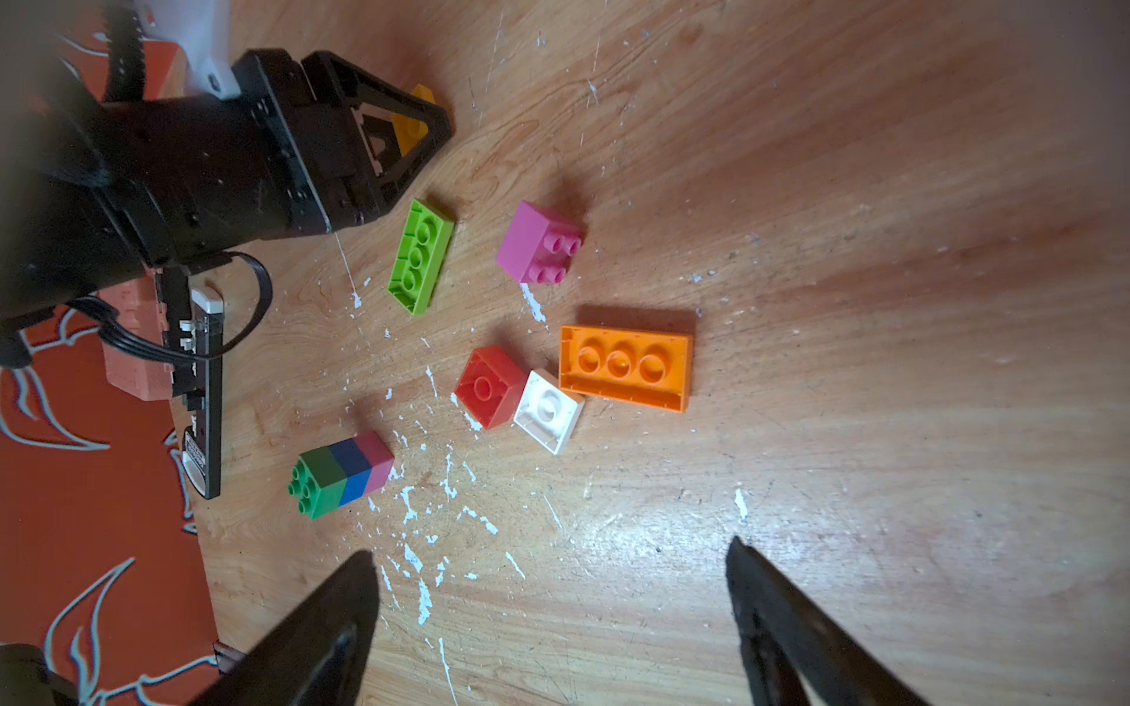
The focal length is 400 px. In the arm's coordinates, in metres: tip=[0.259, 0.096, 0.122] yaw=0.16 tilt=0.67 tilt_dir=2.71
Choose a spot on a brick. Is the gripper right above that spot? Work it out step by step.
Brick: at (412, 119)
Spot straight below the gripper: (685, 437)
Offset right in the picture: about -0.164 m
Offset up in the picture: about 0.160 m
Picture right, in the arm's axes = (cos(yaw), sin(yaw)) = (cos(0.16), sin(0.16)) = (0.987, 0.159)
Picture up, in the arm's axes = (-sin(yaw), cos(yaw)) = (-0.159, 0.987)
Move = offset right * picture right + offset up * picture up = -0.164 * (0.987, 0.159) + 0.160 * (-0.159, 0.987) = (-0.187, 0.132) m
Target = tip + move = (0.259, 0.096) + (-0.187, 0.132) = (0.072, 0.228) m
Distance to move = sqrt((-0.187)^2 + 0.132^2) = 0.229 m
Lined up (within 0.02 m)? 0.229 >= 0.02, so no
